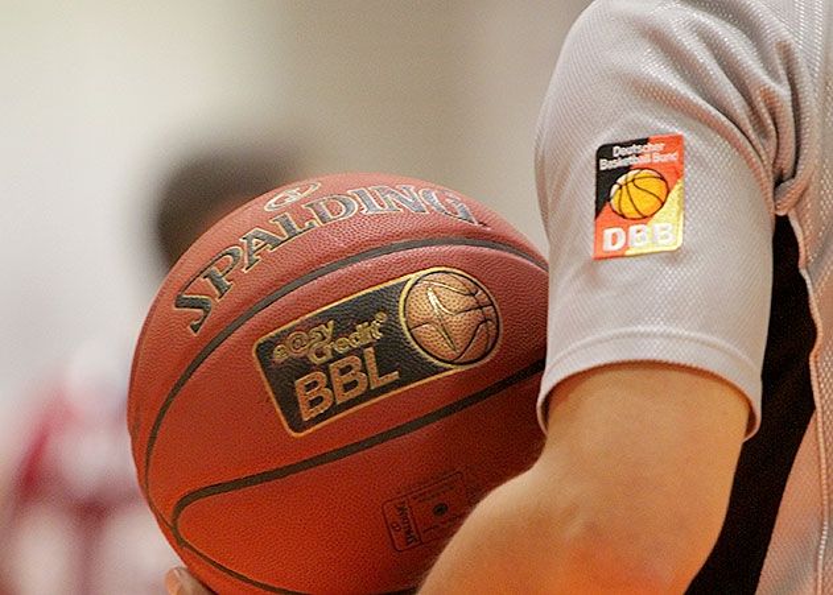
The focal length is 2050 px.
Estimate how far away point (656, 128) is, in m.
1.150
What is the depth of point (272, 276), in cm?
139.7
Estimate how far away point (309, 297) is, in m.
1.379
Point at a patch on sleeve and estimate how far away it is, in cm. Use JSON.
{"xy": [639, 197], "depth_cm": 115.2}
